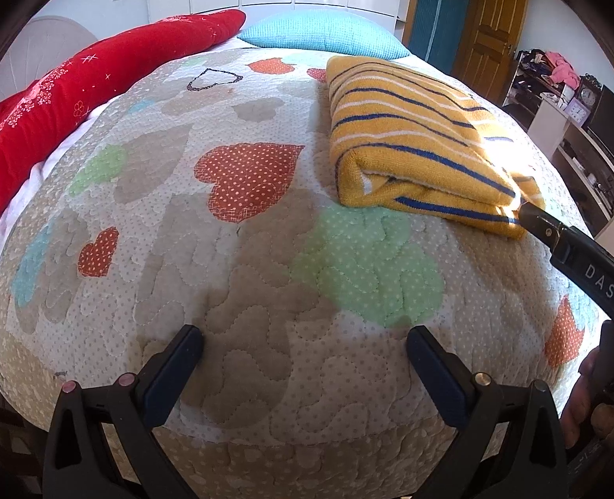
| measured depth of the point at <325, 216> | 15 cm |
| the point at <118, 346> camera distance | 9 cm |
| closer to viewer the point at <221, 302> vs the point at <188, 383> | the point at <188, 383> |
| distance from the point at <188, 383> to the point at <221, 302> | 5 cm |
| range the point at <279, 244> to the point at <263, 361> | 6 cm |
| est. distance the point at <142, 271> to the point at <325, 216> | 12 cm |
| distance camera to the point at <142, 271> | 12 cm |
| depth of the point at <279, 244> | 14 cm |
